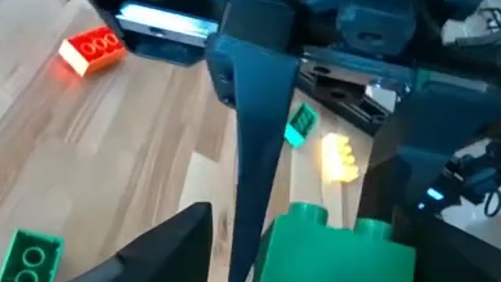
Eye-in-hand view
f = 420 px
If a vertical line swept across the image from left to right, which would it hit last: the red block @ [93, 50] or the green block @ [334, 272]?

the green block

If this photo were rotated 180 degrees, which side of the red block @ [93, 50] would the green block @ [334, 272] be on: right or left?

left

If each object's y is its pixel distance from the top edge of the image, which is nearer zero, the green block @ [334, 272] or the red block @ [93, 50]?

the red block

